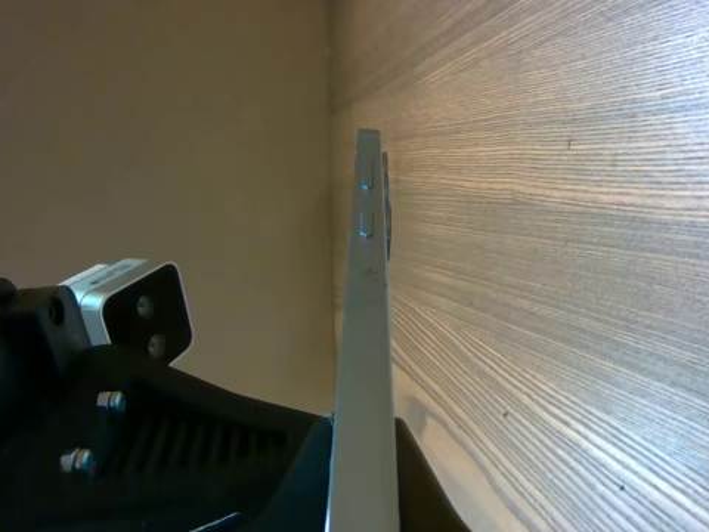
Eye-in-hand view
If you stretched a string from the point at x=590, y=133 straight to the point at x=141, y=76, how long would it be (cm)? 57.0 centimeters
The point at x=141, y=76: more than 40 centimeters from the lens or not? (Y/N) Y
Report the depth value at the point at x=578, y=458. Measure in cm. 30.1 centimeters
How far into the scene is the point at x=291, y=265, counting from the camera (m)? 0.760 meters
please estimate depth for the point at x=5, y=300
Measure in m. 0.122 meters
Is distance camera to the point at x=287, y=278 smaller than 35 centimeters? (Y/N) N
